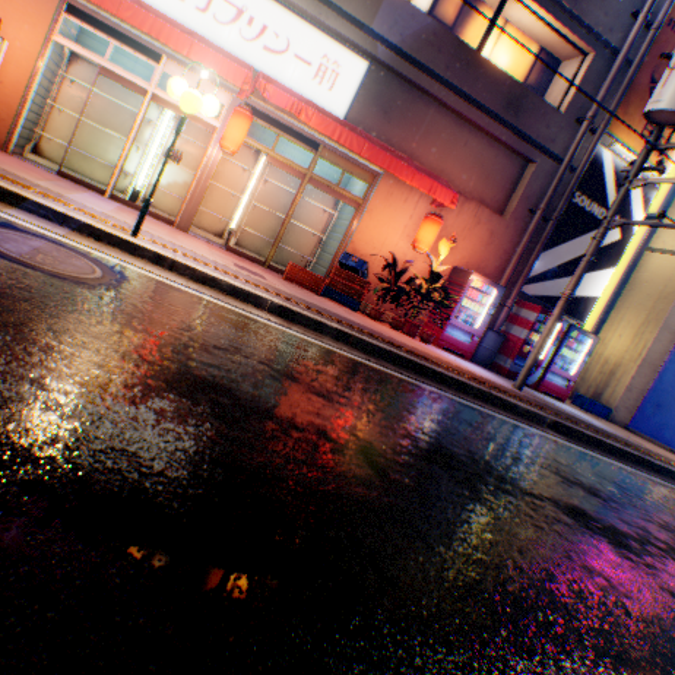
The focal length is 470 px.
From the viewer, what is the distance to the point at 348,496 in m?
2.48

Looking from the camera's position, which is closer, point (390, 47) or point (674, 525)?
point (674, 525)

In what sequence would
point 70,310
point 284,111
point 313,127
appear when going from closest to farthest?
point 70,310, point 313,127, point 284,111

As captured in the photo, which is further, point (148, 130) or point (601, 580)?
point (148, 130)

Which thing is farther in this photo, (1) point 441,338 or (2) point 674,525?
(1) point 441,338

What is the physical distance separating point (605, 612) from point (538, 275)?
11742 mm

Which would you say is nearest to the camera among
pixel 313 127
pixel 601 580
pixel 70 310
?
pixel 70 310

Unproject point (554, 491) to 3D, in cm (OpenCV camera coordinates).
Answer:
(198, 140, 472)

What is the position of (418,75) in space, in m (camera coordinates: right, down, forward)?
(1.86, -6.11, 10.62)

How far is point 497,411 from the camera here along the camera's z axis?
792 cm

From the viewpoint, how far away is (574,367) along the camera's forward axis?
13854 millimetres

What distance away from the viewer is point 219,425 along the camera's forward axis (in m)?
2.48

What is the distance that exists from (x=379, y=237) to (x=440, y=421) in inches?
282

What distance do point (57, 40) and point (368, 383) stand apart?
8950 mm

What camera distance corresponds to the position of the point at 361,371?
572cm

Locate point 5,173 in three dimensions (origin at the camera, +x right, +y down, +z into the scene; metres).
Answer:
(-4.56, -2.25, 5.80)

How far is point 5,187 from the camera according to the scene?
15.9 ft

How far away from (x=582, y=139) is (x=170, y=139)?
411 inches

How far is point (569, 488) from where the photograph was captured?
513 cm

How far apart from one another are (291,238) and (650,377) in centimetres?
1198

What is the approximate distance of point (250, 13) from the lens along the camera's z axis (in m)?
9.19

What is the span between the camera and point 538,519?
12.1 ft

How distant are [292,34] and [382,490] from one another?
33.5ft
